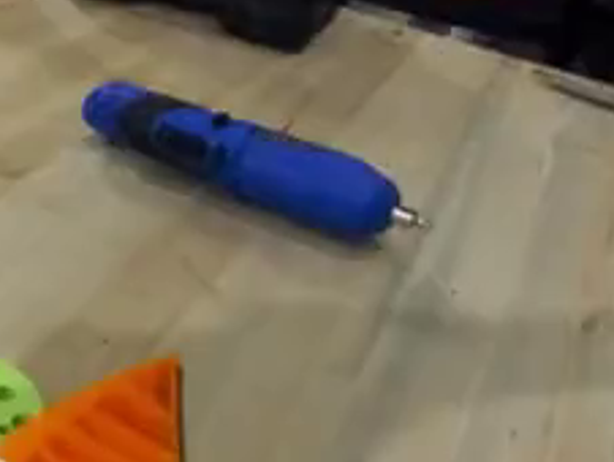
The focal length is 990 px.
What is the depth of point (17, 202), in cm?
56.7
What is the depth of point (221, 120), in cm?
60.7
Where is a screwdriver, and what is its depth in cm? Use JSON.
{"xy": [294, 178], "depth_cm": 57.7}
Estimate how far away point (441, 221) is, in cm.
63.4
